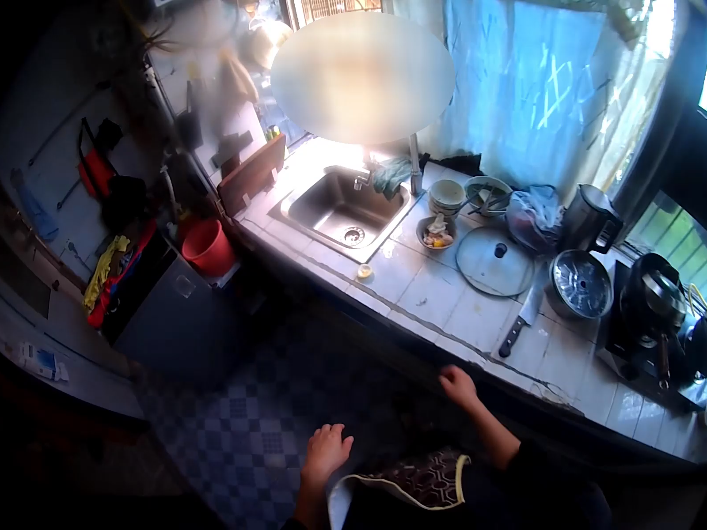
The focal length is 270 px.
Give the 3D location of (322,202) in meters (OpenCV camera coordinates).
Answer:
(-0.145, -0.286, 1.220)

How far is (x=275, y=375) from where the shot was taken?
4.616 ft

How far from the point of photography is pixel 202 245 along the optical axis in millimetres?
1014

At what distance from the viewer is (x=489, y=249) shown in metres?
0.79

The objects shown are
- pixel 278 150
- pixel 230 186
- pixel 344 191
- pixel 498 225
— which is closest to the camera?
pixel 498 225

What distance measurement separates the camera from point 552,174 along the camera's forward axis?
2.436 feet

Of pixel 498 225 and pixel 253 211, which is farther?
pixel 253 211

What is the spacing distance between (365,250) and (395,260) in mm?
108

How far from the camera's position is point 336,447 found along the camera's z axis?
0.41 metres

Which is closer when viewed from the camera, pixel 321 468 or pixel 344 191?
pixel 321 468

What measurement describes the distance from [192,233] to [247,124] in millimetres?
533

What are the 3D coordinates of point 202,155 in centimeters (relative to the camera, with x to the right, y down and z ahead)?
(-58.8, -41.8, 87.0)

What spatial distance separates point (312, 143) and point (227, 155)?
50.1 centimetres

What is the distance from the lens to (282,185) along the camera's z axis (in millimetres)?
1180

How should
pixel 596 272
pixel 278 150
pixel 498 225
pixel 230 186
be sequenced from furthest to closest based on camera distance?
pixel 278 150, pixel 230 186, pixel 498 225, pixel 596 272

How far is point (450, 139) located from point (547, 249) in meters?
0.54

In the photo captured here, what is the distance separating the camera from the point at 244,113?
89.4cm

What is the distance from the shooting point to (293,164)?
4.115 ft

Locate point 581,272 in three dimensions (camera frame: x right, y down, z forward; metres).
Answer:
(0.694, 0.018, 0.620)

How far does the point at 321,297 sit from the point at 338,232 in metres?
0.35

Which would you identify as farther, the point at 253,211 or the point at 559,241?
the point at 253,211

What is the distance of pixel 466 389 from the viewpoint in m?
0.51

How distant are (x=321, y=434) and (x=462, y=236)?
701 mm
